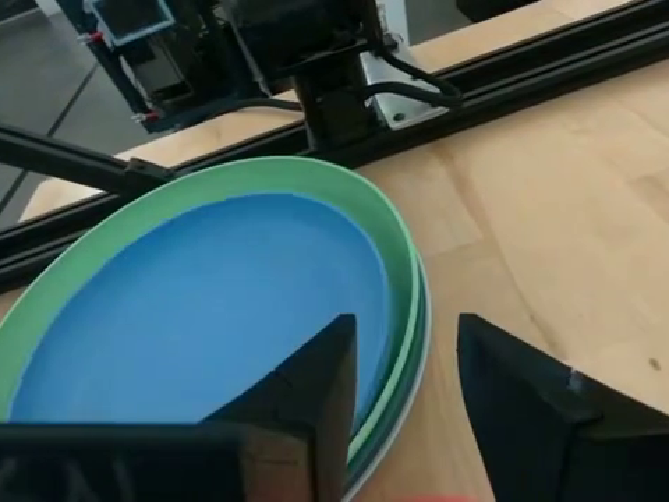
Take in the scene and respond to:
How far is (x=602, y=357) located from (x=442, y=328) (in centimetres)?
7.6

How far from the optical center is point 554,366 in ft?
0.244

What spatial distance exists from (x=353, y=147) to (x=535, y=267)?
167 mm

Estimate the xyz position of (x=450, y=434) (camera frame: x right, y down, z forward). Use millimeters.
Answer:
(52, 82, 198)

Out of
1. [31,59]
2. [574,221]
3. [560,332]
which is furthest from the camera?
[31,59]

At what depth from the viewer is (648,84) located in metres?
0.315

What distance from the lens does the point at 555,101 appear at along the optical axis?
0.336 metres

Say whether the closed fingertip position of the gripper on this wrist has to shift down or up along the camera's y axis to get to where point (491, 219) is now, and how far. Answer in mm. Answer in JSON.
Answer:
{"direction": "up", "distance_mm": 38}

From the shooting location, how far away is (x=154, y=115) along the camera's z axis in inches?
91.76

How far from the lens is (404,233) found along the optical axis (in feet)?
0.721

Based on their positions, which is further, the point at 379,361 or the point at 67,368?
the point at 67,368

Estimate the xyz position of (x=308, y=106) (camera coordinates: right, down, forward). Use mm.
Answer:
(-19, -107, 339)

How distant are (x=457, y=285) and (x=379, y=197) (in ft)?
0.217

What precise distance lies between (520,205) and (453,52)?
22.4cm

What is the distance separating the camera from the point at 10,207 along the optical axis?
2.380 meters

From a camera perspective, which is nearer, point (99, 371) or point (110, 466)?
point (110, 466)

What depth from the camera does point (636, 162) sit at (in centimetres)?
26.9

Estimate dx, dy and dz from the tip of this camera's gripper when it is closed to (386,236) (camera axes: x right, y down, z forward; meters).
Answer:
(0.011, -0.027, 0.130)

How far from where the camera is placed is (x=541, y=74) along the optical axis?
0.341 metres

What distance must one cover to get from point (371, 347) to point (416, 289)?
0.036 metres

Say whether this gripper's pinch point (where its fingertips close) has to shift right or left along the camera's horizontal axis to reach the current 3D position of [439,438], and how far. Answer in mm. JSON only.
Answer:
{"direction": "right", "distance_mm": 30}

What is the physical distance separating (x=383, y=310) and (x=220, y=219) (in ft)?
0.464

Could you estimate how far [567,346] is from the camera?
20.7 centimetres

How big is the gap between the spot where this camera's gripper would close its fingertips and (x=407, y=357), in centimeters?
8.9

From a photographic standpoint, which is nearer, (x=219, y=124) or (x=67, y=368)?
(x=67, y=368)

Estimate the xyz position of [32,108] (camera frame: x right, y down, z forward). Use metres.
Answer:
(-2.033, -0.965, 3.162)

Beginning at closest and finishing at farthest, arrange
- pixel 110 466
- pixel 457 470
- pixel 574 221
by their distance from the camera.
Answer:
pixel 110 466 < pixel 457 470 < pixel 574 221
